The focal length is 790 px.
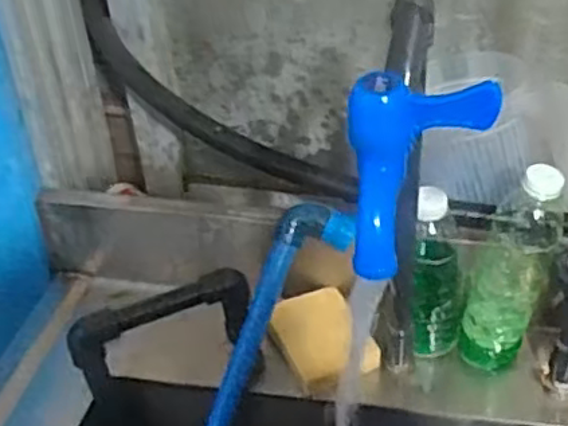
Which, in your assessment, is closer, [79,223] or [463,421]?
[463,421]

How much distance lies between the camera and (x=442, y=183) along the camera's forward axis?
69.5 cm

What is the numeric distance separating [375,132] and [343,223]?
36.1 centimetres

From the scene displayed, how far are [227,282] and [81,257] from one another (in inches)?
7.98

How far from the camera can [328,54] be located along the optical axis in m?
0.79

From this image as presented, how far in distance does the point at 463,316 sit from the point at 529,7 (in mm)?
298

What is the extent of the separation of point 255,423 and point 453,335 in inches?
8.21

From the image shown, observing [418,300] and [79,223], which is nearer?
[418,300]

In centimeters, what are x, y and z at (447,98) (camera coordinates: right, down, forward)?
(6.9, -4.8, 32.5)

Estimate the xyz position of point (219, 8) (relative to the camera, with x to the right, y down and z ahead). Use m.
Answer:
(-0.062, -0.205, 0.813)

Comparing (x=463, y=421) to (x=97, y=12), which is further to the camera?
(x=97, y=12)

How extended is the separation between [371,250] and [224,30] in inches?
20.55

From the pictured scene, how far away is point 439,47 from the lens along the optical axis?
0.74m

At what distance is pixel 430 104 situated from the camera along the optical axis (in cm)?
32.9

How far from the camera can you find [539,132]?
66.6 cm

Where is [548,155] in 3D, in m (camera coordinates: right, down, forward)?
(0.235, -0.052, 0.673)

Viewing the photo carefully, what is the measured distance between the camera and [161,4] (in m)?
0.82

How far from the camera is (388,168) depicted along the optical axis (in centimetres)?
35.0

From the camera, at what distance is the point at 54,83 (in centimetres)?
84.4

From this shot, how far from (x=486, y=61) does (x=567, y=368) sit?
11.62 inches

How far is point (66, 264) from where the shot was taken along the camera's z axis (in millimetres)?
844
